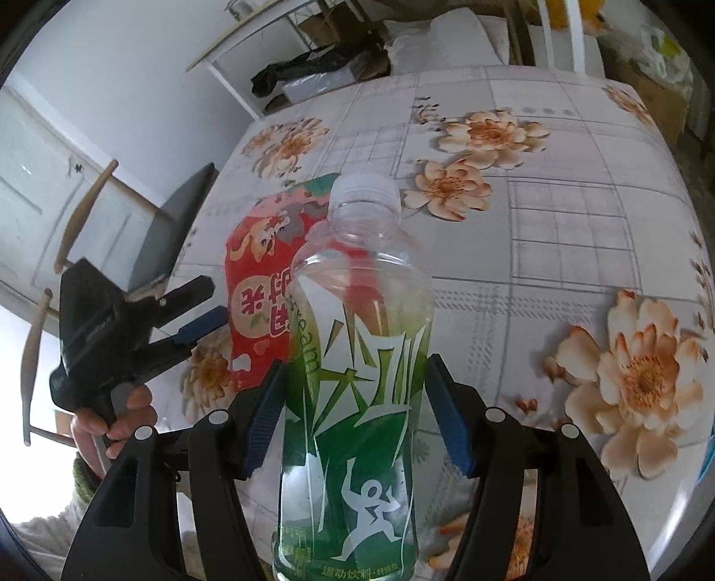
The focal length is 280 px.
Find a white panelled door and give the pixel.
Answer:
(44, 188)

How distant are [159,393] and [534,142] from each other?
47.5 centimetres

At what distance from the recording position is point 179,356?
21.9 centimetres

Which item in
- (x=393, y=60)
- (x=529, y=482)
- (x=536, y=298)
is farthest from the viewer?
(x=393, y=60)

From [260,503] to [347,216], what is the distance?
0.678ft

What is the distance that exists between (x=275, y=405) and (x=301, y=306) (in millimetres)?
40

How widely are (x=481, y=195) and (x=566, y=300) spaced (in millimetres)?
101

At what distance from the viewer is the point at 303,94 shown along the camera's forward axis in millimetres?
808

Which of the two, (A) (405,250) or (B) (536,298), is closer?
(A) (405,250)

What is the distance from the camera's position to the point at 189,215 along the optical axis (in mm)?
586

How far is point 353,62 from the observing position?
2.287ft

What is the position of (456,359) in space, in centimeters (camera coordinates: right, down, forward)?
(5.9, 3.7, 14.8)

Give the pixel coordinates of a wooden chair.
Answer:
[81,214]

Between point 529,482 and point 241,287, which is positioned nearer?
point 529,482

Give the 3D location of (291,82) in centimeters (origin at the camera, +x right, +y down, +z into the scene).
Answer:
(-23.3, -78.5, 77.1)

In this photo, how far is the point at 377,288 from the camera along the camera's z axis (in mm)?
102

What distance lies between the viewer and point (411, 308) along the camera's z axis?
0.341ft

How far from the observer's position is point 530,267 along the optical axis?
0.485 ft

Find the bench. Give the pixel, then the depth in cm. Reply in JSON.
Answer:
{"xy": [558, 250], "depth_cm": 14.2}

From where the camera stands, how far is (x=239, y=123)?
4.117 ft
